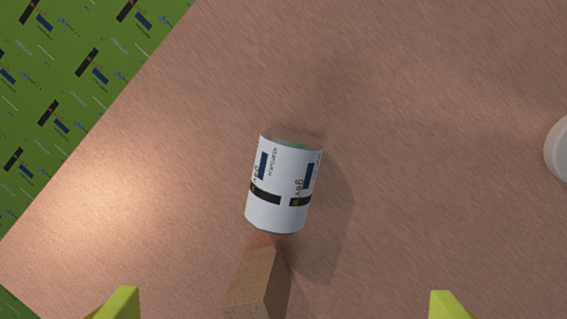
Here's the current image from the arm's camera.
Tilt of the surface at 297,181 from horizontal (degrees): 28 degrees
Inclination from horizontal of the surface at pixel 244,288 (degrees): 90 degrees
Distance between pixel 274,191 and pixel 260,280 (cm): 10.6 cm
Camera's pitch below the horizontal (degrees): 74 degrees
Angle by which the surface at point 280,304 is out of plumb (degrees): 0 degrees
